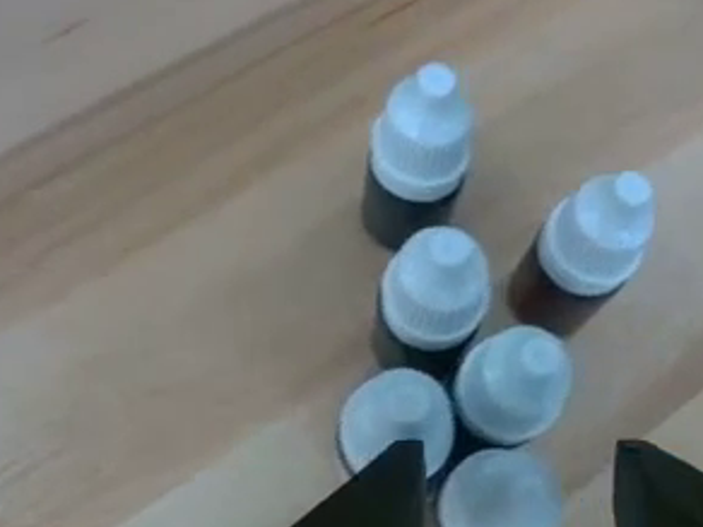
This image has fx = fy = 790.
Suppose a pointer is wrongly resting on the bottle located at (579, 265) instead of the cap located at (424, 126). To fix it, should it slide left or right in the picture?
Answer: left
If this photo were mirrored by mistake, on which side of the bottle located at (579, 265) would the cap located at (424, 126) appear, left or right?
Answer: right
